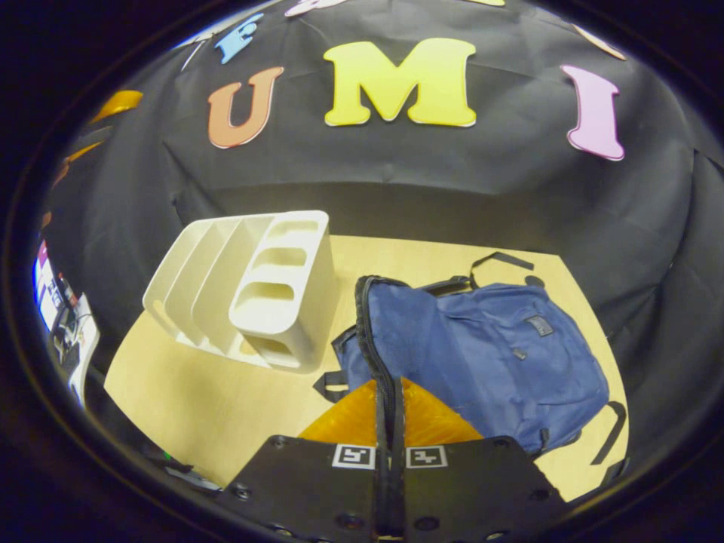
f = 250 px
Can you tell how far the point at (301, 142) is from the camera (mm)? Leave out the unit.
594
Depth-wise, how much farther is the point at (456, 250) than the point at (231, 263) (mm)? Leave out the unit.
238
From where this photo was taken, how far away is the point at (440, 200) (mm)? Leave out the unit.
592
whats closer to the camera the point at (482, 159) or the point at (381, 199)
point at (482, 159)
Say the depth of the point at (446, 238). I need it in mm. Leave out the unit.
677
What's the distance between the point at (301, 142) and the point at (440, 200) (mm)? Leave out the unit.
423
